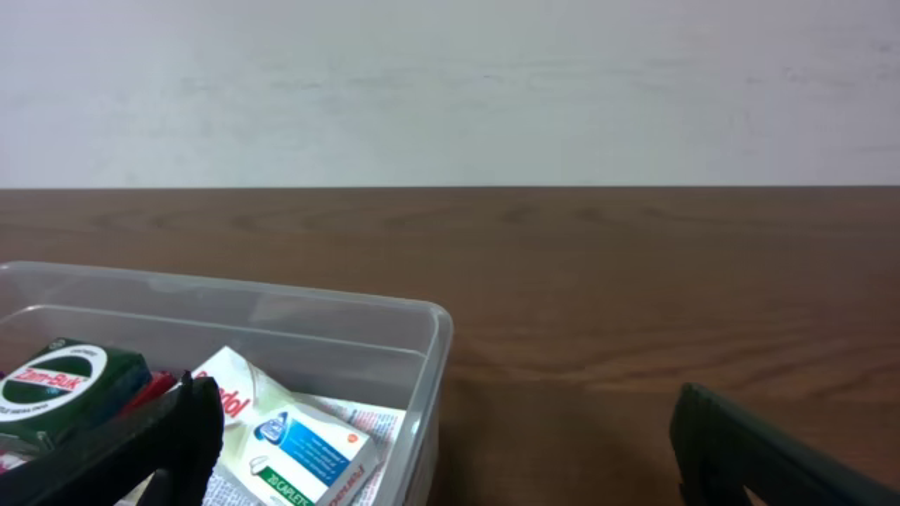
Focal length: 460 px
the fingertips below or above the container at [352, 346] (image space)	below
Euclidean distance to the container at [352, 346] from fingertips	7 inches
